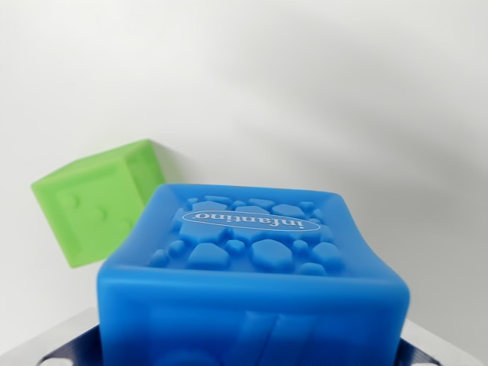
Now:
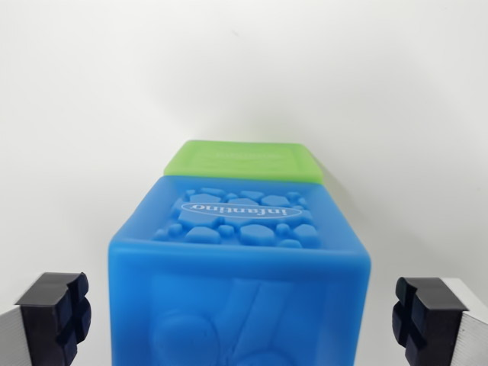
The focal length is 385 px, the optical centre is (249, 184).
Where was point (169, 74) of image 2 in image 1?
[43, 125]
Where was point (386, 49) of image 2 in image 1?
[170, 60]
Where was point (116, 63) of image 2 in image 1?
[9, 130]
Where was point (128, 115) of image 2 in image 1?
[29, 160]
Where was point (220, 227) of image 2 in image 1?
moved
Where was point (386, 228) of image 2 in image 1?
[229, 176]
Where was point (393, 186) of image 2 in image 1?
[220, 146]
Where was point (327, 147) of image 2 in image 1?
[164, 135]
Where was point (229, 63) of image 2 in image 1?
[76, 105]
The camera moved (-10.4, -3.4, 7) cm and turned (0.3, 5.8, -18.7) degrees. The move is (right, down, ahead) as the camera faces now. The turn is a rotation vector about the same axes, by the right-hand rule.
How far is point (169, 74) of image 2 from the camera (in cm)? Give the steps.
Same point in image 1: (43, 125)
Lens distortion: small
Corrected for the turn = (43, 125) rotated by (-0.3, -5.8, 18.7) degrees = (23, 51)
Disparity in x = 23 - 169 = -146 px
Pixels from centre = 23 - 249 = -226 px
Depth = (focal length * move right - pixels from centre * move ahead) / disparity = (385 * (-10.4) - (-226) * 7) / (-146) = (-4004 - (-1582)) / (-146) = -2422 / (-146) = 16.6 cm
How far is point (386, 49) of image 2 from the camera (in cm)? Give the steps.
Same point in image 1: (170, 60)
Lens distortion: small
Corrected for the turn = (170, 60) rotated by (-0.3, -5.8, 18.7) degrees = (174, 34)
Disparity in x = 174 - 386 = -212 px
Pixels from centre = 174 - 249 = -75 px
Depth = (focal length * move right - pixels from centre * move ahead) / disparity = (385 * (-10.4) - (-75) * 7) / (-212) = (-4004 - (-525)) / (-212) = -3479 / (-212) = 16.4 cm
